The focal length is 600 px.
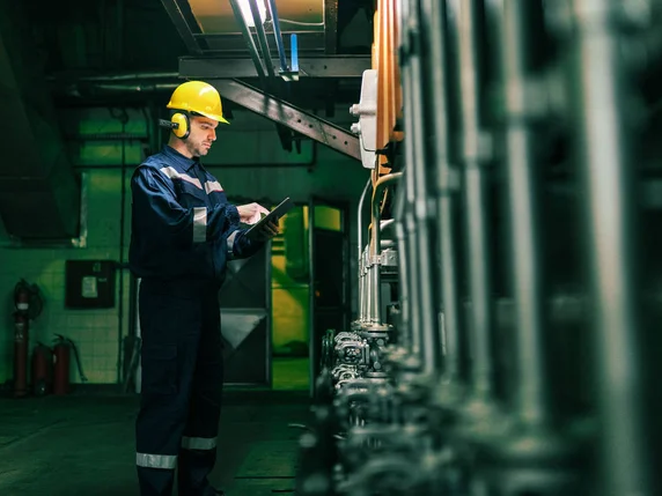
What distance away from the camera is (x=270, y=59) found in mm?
4026

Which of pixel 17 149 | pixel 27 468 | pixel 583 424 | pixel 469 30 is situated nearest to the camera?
pixel 583 424

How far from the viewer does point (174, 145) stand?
2.75m

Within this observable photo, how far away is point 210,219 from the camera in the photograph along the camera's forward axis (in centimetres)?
238

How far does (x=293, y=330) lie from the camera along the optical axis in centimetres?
672

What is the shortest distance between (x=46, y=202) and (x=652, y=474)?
6371 mm

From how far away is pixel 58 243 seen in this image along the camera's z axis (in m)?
6.52

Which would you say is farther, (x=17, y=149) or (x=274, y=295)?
(x=274, y=295)

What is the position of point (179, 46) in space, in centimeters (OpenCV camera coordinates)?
(-166, -221, 662)

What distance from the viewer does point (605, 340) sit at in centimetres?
43

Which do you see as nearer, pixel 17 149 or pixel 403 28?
pixel 403 28

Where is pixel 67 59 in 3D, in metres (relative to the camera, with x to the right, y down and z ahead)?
(-2.96, -2.12, 6.76)

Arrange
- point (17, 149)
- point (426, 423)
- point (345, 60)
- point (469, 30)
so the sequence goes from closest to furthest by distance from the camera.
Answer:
point (469, 30) < point (426, 423) < point (345, 60) < point (17, 149)

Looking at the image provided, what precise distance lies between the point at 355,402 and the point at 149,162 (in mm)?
1570

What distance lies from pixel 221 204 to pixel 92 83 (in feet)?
13.0

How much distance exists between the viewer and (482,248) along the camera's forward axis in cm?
71

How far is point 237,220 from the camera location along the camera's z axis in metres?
2.79

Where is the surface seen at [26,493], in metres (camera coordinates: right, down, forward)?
(-1.44, 1.16, 2.84)

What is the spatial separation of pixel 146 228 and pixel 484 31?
1660mm

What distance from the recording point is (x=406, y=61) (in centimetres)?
104

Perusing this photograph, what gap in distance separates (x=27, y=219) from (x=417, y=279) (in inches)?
241

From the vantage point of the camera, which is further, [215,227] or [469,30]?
[215,227]

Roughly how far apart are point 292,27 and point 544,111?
157 inches
